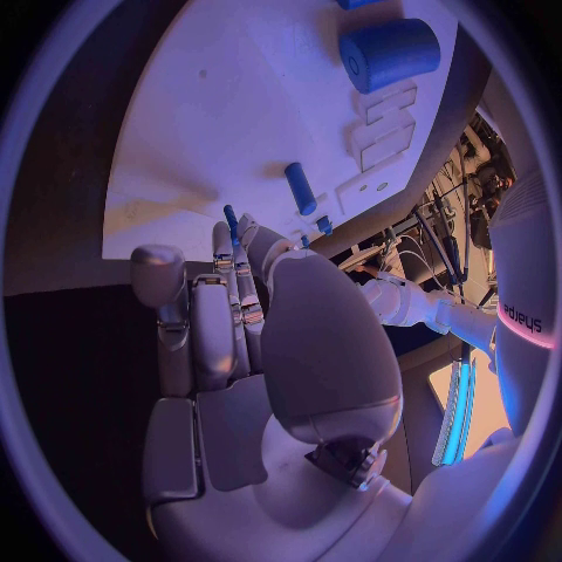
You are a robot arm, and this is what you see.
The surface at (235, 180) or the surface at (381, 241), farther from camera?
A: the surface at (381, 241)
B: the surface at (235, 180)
A: the surface at (381, 241)

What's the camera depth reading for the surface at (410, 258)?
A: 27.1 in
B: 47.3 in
B: 47.3 in

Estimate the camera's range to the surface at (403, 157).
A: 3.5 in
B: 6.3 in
B: 6.3 in

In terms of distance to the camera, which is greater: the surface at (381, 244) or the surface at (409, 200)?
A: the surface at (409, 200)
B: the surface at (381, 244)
B: the surface at (381, 244)

